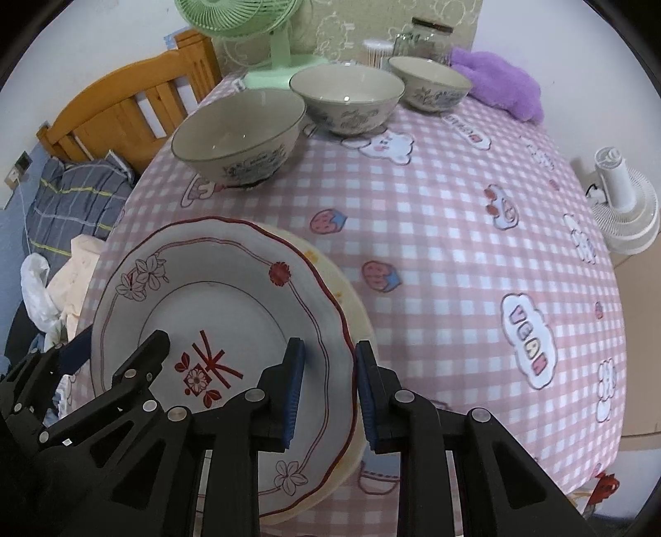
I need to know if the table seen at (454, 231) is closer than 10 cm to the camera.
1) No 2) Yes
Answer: 1) No
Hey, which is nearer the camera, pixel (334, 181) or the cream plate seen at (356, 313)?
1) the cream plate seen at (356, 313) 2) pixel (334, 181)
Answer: 1) the cream plate seen at (356, 313)
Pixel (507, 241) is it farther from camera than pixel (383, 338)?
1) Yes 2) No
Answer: 1) Yes
